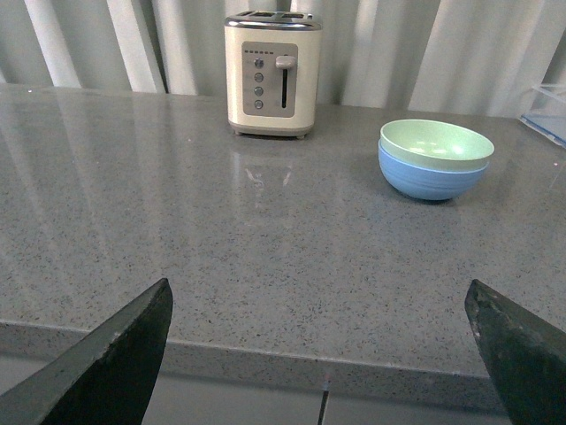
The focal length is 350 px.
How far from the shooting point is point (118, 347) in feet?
0.24

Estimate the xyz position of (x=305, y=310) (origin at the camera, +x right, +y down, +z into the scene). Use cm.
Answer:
(1.9, 7.6, 28.9)

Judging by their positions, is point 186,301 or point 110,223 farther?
point 110,223

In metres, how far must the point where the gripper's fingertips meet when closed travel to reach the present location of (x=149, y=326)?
0.04

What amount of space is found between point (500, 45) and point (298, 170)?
564mm

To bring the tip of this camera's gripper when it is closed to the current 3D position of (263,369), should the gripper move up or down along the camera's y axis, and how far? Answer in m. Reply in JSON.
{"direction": "down", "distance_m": 0.091}

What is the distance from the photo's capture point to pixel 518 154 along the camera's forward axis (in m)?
0.60

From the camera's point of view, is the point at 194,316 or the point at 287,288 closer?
the point at 194,316

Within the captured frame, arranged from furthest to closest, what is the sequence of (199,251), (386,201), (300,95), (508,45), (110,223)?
(508,45) → (300,95) → (386,201) → (110,223) → (199,251)

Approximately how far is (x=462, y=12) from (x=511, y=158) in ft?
1.03

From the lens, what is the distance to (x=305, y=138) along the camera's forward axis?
0.62 metres

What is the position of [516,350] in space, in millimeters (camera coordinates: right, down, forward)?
(54, 31, 81)

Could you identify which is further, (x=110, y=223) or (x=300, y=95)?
(x=300, y=95)

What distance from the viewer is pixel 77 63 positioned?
0.85 metres

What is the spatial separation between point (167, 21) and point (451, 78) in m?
0.63

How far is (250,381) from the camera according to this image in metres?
0.27

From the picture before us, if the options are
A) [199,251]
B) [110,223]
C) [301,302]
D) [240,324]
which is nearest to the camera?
[240,324]

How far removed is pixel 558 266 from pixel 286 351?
0.950 feet

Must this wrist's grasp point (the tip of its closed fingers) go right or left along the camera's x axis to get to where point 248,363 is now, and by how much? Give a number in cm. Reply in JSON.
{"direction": "left", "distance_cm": 3.4}

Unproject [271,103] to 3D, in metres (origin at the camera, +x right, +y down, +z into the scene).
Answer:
(-0.019, -0.185, 0.569)

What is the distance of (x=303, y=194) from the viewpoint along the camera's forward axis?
0.45 meters

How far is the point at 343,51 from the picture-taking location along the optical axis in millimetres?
769

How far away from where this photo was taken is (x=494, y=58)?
0.74 meters

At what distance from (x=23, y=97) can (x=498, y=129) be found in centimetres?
103.5

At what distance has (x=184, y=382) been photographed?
0.27 metres

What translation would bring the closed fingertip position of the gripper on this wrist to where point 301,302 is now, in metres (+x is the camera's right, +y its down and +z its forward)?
(0.006, 0.049, 0.194)

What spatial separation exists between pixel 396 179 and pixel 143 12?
2.282 feet
